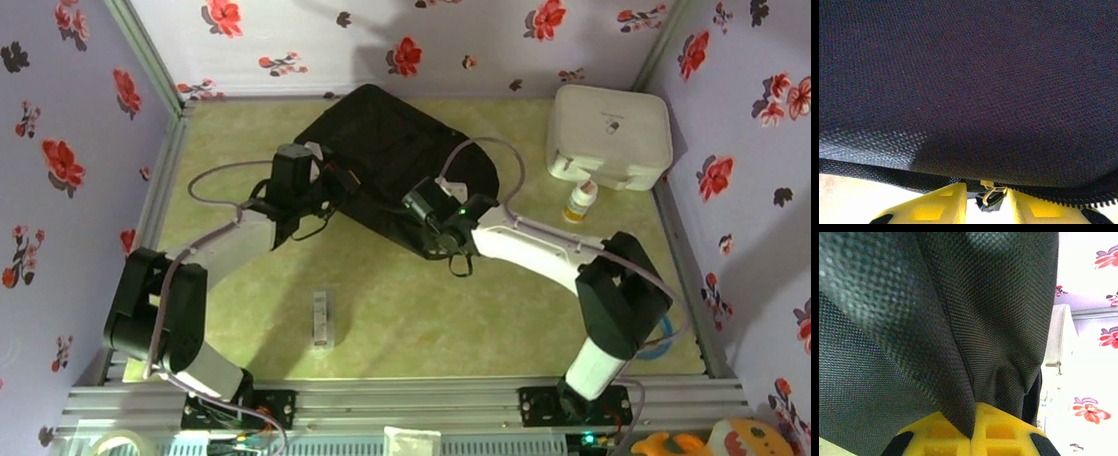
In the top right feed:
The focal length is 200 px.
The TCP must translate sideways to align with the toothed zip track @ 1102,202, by 0.037 metres to the right.
